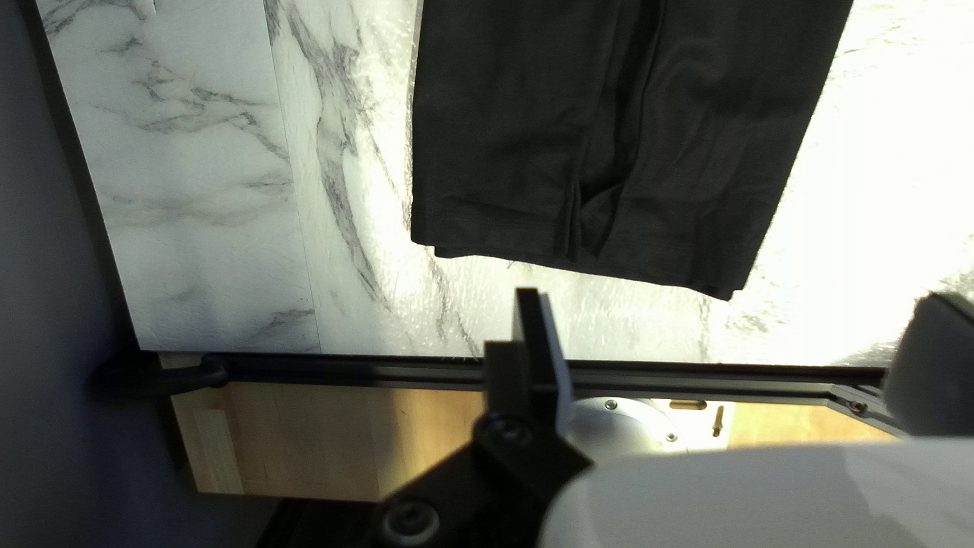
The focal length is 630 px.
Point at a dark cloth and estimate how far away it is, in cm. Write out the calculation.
Location: (613, 105)
Endpoints: (412, 144), (798, 146)
Span in the image = √((798 − 412)² + (146 − 144)²) = 386 px
True span ≈ 23.7 cm
Distance = focal length × true span / span in the image = 630 × 23.7 / 386 = 38.7 cm
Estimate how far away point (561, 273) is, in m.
0.448
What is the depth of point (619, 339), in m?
0.465
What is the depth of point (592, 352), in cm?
47.2
